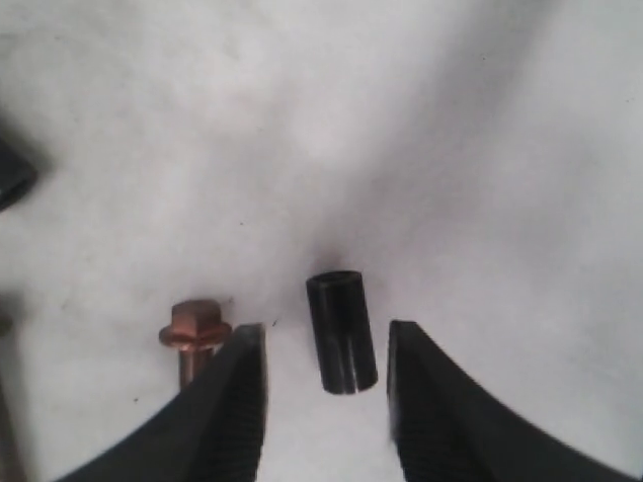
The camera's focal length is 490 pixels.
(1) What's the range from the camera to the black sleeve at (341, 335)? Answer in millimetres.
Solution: approximately 141 mm
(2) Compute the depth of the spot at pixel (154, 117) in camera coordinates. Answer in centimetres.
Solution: approximately 13.7 cm
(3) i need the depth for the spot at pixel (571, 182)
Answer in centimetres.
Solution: approximately 17.0 cm
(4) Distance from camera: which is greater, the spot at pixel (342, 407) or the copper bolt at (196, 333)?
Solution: the spot at pixel (342, 407)
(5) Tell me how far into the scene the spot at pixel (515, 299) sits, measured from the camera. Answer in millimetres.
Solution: approximately 171 mm
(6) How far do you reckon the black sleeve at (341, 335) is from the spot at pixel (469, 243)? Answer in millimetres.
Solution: approximately 55 mm
